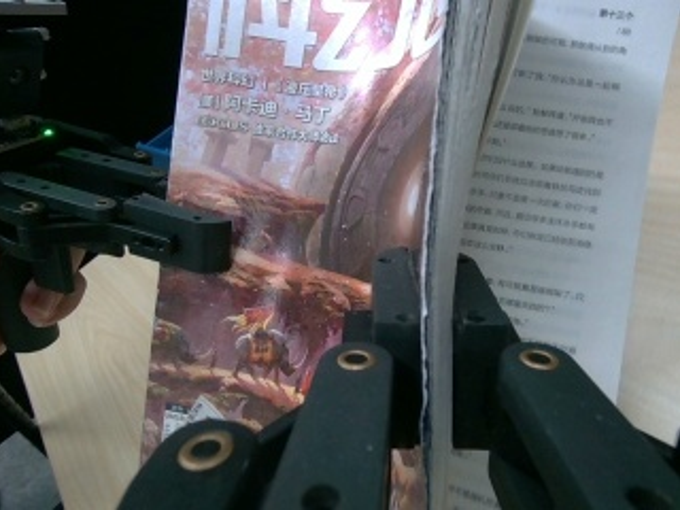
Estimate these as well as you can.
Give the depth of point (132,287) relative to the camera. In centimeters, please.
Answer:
46.1 cm
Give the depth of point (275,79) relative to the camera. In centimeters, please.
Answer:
18.2 cm
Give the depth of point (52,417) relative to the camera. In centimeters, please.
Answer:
36.5 cm
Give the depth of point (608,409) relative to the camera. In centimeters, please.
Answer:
5.5 cm
